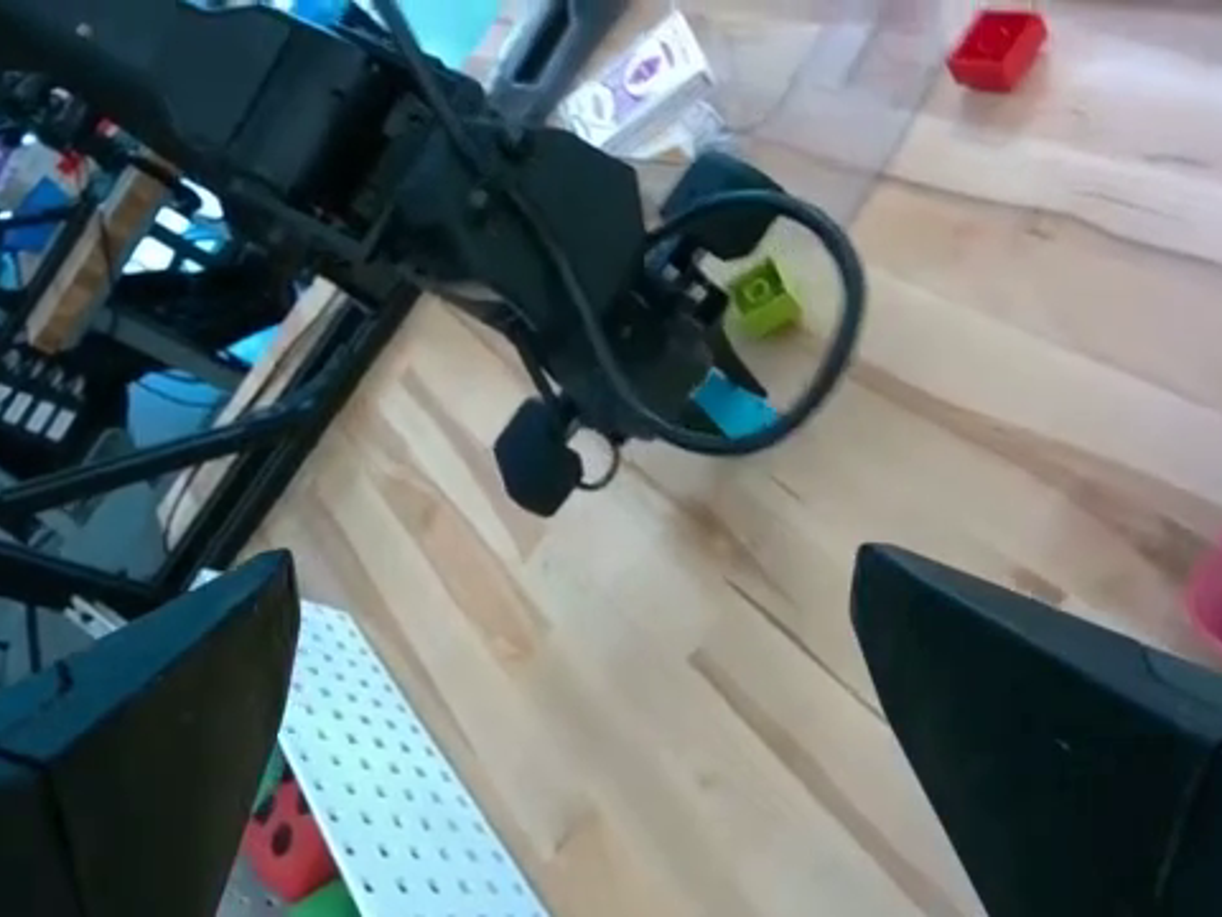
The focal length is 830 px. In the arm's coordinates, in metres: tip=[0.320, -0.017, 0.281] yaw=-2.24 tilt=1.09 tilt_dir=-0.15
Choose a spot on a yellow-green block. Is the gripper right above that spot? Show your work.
Yellow-green block: at (762, 301)
Where the gripper would land: (1106, 802)
Offset right in the image ≈ -0.079 m
Offset up in the image ≈ 0.258 m
Image right, in the arm's axes = (cos(yaw), sin(yaw)) = (cos(-2.24), sin(-2.24)) = (-0.620, -0.784)
Image up, in the arm's axes = (-sin(yaw), cos(yaw)) = (0.784, -0.620)
Move = offset right * image right + offset up * image up = -0.079 * (-0.620, -0.784) + 0.258 * (0.784, -0.620) = (0.251, -0.098) m
New position = tip + move = (0.320, -0.017) + (0.251, -0.098) = (0.571, -0.115) m
Distance to move = sqrt(0.251^2 + (-0.098)^2) = 0.269 m
Lined up (within 0.02 m)? 0.269 >= 0.02, so no
